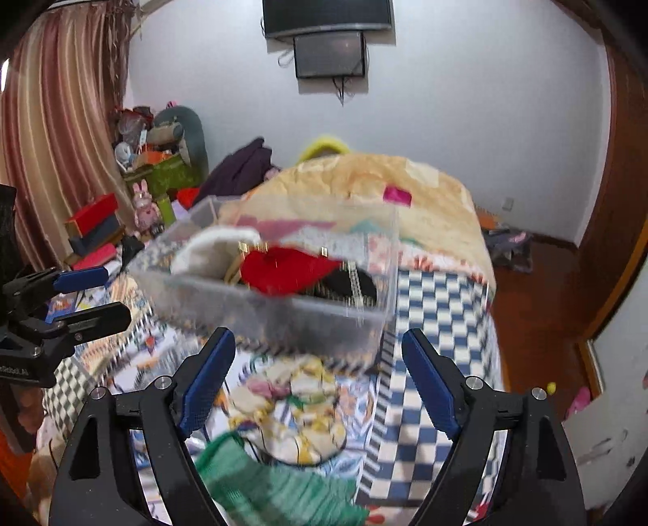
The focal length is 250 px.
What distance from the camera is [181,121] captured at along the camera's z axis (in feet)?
4.430

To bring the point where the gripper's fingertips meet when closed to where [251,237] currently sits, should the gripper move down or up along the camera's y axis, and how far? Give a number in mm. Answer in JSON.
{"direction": "up", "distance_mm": 68}

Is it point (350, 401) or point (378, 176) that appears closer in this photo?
point (350, 401)

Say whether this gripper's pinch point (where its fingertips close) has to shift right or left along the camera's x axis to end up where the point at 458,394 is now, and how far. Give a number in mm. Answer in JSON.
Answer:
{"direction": "right", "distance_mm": 45}

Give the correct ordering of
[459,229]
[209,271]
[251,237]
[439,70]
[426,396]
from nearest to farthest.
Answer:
1. [426,396]
2. [209,271]
3. [251,237]
4. [459,229]
5. [439,70]

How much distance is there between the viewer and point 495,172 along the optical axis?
1.233 metres

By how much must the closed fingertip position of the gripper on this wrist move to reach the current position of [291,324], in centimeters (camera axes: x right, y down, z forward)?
(-2.0, 0.5, 5.3)

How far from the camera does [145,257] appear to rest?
0.227 m

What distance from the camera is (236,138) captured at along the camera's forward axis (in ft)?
4.962

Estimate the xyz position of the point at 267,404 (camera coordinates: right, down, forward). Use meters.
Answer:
(-0.036, 0.101, 0.164)

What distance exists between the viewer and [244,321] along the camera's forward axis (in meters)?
0.203

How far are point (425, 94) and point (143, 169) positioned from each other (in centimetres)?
178.9

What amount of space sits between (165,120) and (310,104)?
108.1 cm

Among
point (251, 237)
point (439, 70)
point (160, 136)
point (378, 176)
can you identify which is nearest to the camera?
point (251, 237)

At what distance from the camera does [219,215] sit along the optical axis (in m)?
0.339

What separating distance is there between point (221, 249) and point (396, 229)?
0.163 m

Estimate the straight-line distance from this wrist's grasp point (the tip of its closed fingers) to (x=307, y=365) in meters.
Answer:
0.062

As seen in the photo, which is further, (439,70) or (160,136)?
(160,136)

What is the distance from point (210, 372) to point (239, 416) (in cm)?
10.8

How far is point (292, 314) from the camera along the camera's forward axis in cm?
17.2

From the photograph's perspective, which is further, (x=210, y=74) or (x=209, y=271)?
(x=210, y=74)

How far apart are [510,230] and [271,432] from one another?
4.956 feet

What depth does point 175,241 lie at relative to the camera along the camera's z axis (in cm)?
27.0

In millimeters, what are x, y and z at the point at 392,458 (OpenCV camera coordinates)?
(54, 135, 134)

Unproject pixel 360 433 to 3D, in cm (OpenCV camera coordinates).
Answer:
(3.2, 12.2, 15.3)

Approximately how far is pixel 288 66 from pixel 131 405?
65.72 inches

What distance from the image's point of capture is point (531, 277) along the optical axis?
1.096m
